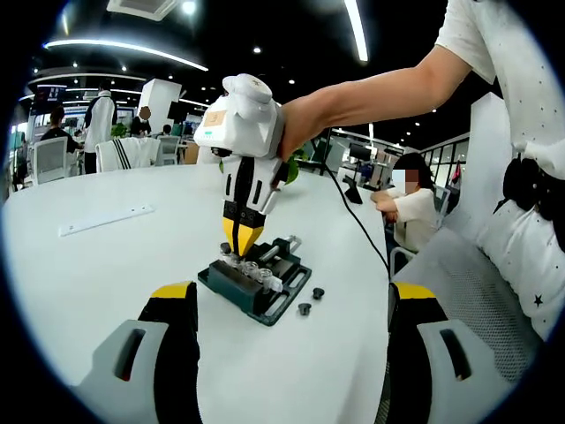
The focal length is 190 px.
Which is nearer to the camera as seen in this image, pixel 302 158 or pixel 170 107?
pixel 302 158

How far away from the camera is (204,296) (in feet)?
0.722

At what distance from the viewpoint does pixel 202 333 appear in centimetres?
16.3

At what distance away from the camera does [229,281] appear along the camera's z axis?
0.704 ft

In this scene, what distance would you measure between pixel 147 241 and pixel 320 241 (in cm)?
40.6

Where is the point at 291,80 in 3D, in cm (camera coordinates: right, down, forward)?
(4.8, -316.8, 400.2)

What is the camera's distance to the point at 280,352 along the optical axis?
0.165 m

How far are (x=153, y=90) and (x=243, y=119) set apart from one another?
20.734 ft

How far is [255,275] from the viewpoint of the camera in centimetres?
22.7

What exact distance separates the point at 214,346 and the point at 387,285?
33.7cm

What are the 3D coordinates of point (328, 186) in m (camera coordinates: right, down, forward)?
(0.287, -0.139, 1.356)

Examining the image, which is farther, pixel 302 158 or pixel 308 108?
pixel 302 158

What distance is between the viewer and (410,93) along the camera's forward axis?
0.166m

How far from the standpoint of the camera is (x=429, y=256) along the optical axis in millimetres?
280

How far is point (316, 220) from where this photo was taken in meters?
0.617

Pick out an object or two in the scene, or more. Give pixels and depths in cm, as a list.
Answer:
- end vial (225, 248): 24.2 cm
- dark vise (284, 297): 25.8 cm

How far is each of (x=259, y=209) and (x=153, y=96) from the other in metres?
6.277

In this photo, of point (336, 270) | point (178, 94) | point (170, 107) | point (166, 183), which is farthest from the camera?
point (178, 94)
